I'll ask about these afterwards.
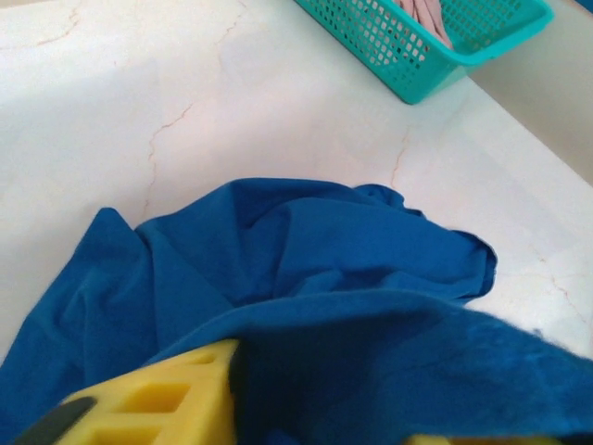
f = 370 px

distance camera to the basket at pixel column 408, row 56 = 44.0 centimetres
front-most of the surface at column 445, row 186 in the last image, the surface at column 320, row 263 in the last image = the surface at column 320, row 263 in the last image
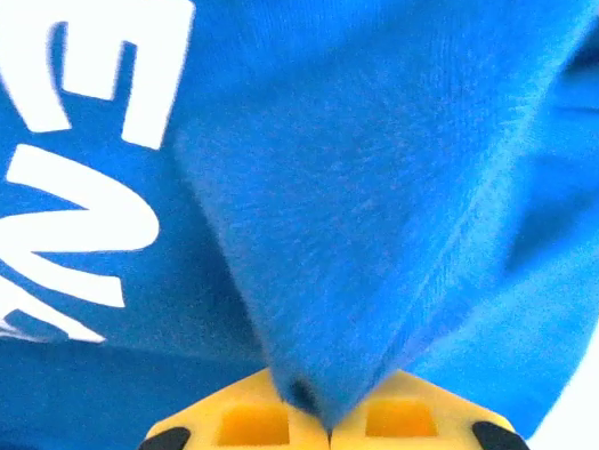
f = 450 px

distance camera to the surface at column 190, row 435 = 6.3 centimetres
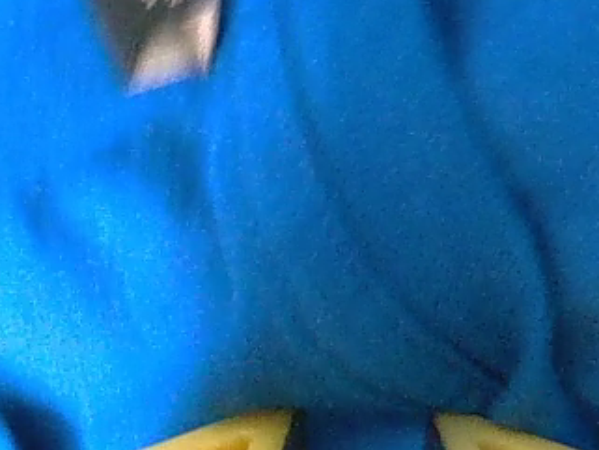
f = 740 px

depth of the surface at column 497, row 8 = 8.4 centimetres
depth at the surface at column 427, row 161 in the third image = 9.3 centimetres
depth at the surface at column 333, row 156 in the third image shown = 9.4 centimetres
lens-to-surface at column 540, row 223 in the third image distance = 9.2 centimetres
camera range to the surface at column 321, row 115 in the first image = 44.5 centimetres
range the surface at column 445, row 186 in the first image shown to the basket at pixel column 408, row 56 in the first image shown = 16.5 centimetres
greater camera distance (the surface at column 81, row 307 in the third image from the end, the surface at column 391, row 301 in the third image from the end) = the surface at column 81, row 307 in the third image from the end
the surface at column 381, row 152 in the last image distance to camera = 9.3 centimetres
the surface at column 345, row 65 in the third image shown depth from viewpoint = 9.0 centimetres
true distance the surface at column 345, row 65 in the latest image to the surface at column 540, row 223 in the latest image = 3.2 centimetres
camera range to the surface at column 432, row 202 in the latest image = 9.4 centimetres
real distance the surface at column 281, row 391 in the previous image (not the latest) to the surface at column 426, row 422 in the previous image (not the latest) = 2.3 centimetres
